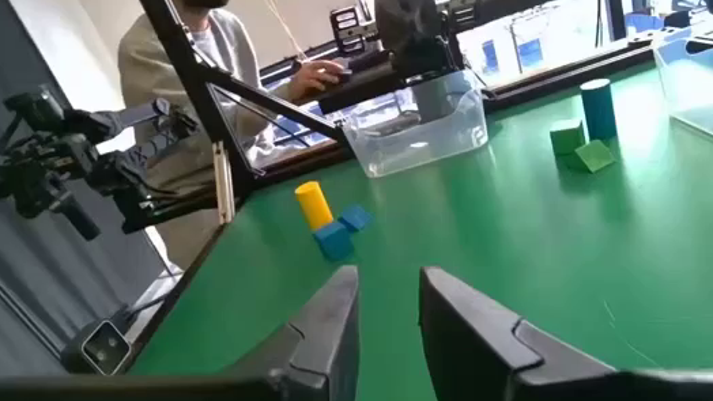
In this image, the depth of pixel [504, 248] is roughly 40 cm.
The estimated depth of pixel [686, 347] from the camera is 25 cm.
Seen from the camera, pixel [105, 294] lies at a depth of 248 cm.
